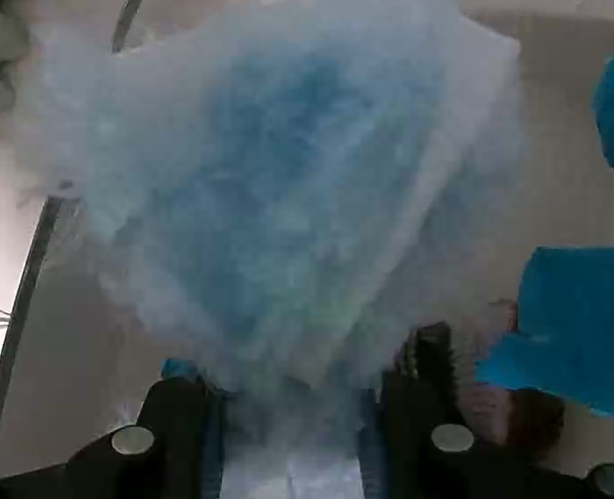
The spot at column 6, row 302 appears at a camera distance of 80 cm.
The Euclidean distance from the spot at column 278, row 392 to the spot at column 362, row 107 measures 5 cm.
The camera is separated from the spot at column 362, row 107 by 7 cm.
